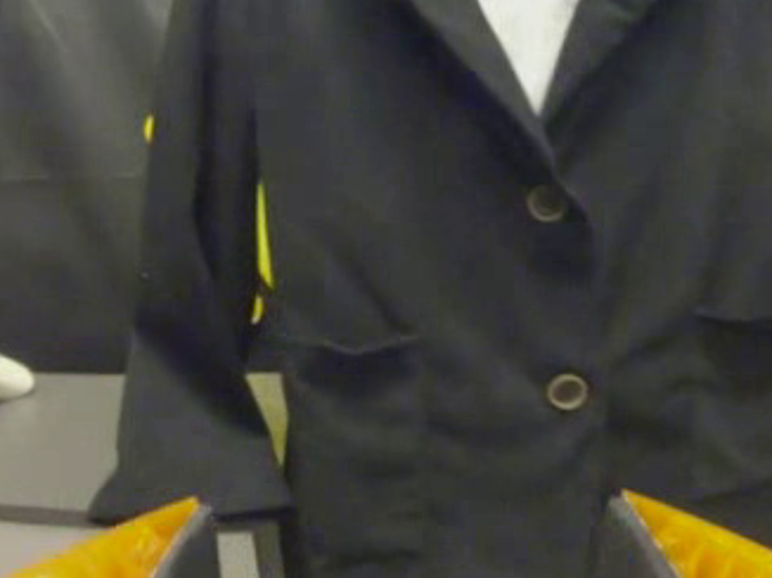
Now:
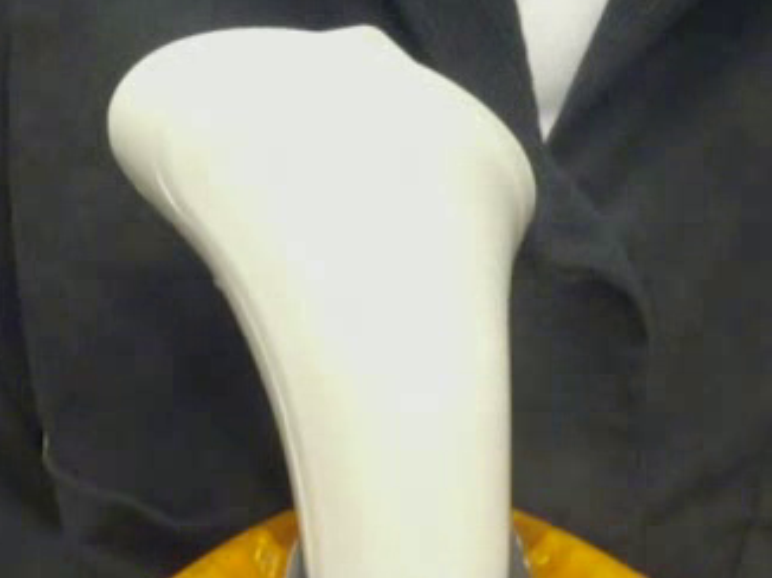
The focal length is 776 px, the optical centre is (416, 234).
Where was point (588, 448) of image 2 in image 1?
[567, 324]
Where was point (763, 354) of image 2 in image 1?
[671, 259]
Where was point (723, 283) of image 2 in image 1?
[637, 218]
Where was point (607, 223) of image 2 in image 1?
[562, 187]
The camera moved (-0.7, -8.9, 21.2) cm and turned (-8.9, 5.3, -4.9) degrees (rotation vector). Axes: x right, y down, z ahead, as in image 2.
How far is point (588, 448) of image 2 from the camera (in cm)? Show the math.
Match in image 1: (567, 324)
Lens distortion: too large to triangulate
Depth ≈ 22.8 cm
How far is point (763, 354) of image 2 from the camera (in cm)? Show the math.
Match in image 1: (671, 259)
Lens distortion: too large to triangulate
Depth ≈ 24.4 cm
